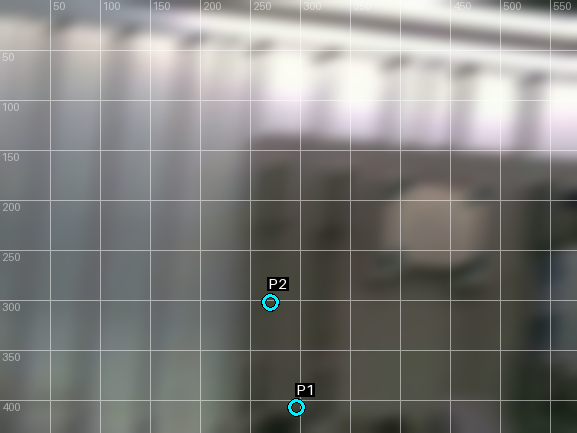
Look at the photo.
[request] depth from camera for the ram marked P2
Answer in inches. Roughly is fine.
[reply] 15
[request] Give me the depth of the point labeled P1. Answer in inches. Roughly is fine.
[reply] 15
